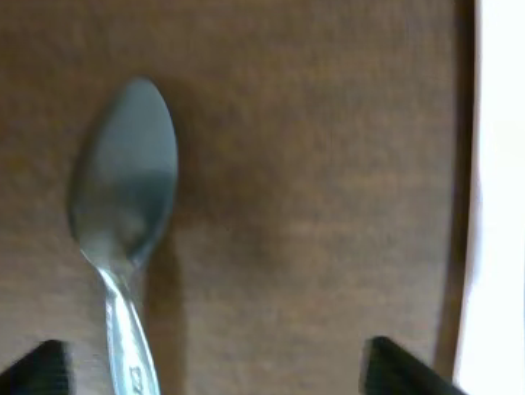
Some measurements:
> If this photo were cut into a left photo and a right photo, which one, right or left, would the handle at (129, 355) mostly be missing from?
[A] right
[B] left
A
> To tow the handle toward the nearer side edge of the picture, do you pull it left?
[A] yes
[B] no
A
